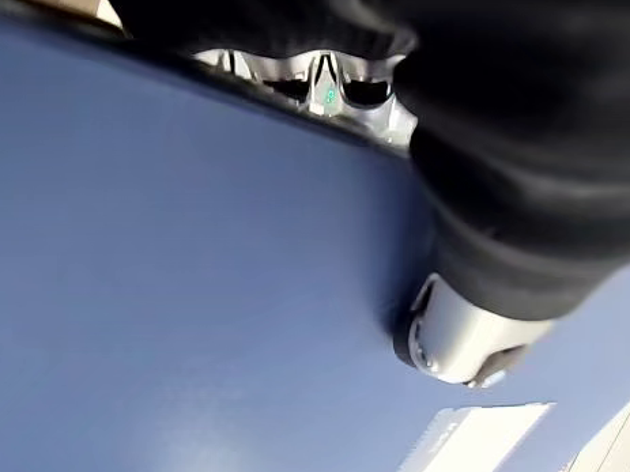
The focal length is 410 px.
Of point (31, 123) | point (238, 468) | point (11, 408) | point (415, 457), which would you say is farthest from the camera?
point (415, 457)

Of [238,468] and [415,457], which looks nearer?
[238,468]

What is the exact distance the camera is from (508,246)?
0.063 meters

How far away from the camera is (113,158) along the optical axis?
2.78 inches

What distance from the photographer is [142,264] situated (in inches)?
3.16

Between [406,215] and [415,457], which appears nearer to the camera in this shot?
[406,215]

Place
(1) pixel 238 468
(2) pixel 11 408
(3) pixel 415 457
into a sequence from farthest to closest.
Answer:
(3) pixel 415 457
(1) pixel 238 468
(2) pixel 11 408

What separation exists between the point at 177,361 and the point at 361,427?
6.4 cm

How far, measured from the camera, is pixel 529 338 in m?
0.089

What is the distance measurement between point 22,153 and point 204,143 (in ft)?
0.087

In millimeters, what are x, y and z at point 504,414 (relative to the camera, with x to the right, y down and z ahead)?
(72, 68, 150)

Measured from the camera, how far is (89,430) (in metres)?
0.100

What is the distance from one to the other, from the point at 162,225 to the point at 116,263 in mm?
12

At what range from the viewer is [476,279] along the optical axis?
7.6 cm

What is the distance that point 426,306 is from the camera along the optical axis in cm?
9.8

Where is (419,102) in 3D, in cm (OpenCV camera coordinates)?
(1.5, -1.9, 6.1)

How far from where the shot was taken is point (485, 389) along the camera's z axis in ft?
0.451

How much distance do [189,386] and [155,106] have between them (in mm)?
66

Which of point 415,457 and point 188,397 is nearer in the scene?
point 188,397

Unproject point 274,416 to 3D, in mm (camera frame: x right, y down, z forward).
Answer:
(-11, 51, 114)

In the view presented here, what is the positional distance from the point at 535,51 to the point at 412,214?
0.049 metres

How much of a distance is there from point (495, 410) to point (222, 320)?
0.112 m

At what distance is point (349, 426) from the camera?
12.5 centimetres
